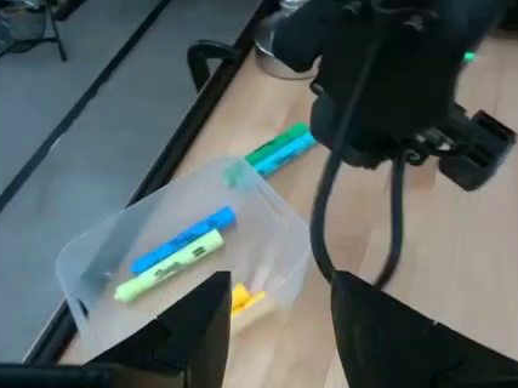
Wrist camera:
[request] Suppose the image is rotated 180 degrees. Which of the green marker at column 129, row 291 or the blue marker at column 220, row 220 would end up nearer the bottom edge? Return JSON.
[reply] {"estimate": "the blue marker"}
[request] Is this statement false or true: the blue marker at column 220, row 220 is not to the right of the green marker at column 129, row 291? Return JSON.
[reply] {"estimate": "false"}
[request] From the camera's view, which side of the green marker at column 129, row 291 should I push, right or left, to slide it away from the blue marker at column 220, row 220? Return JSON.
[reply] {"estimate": "right"}
